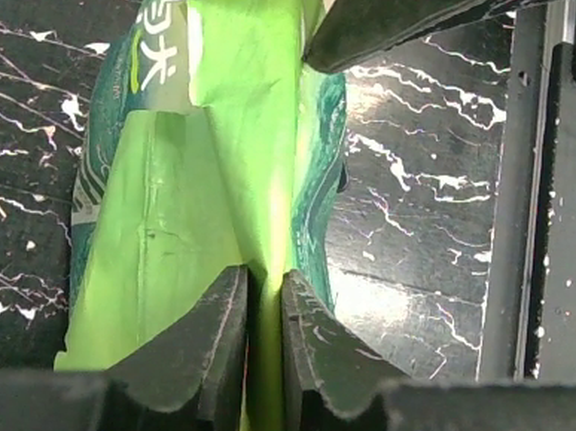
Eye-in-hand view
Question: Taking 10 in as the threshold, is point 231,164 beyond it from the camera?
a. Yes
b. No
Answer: b

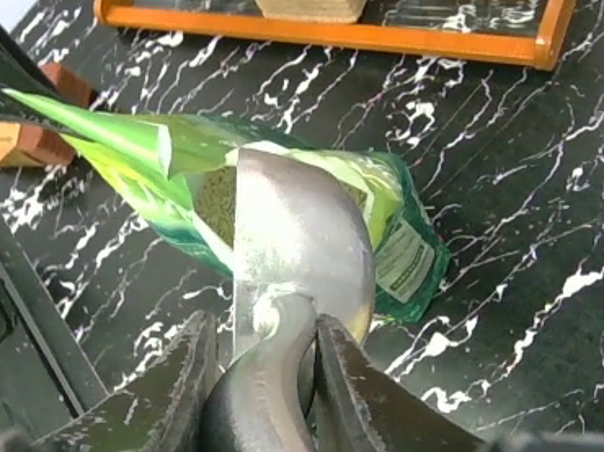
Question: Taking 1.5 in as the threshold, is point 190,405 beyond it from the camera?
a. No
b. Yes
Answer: b

